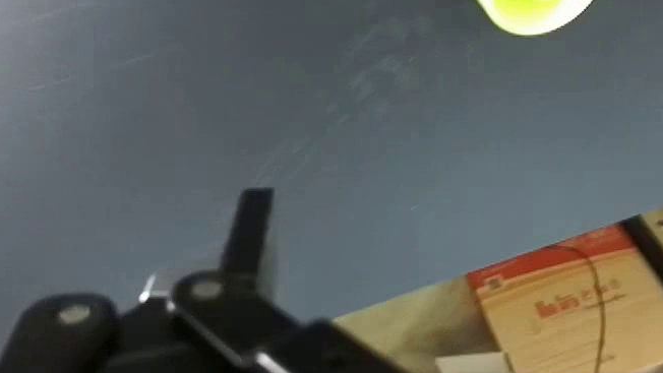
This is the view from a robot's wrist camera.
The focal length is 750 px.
The picture puts the spot at pixel 467,297 at a depth of 2039 millimeters.
The depth of the spot at pixel 545,0 is 546 millimeters.
The picture puts the spot at pixel 37,300 at a depth of 751 millimeters.
The vector from the spot at pixel 409,356 to the spot at pixel 71,243 has a length of 1601 millimeters.
Ranking the spot at pixel 409,356 and the spot at pixel 71,243 by depth, the farther comes out as the spot at pixel 409,356.
The camera sees the spot at pixel 169,218 at a depth of 712 millimeters.
distance from the spot at pixel 63,186 to the spot at pixel 37,300 is roughly 151 millimeters
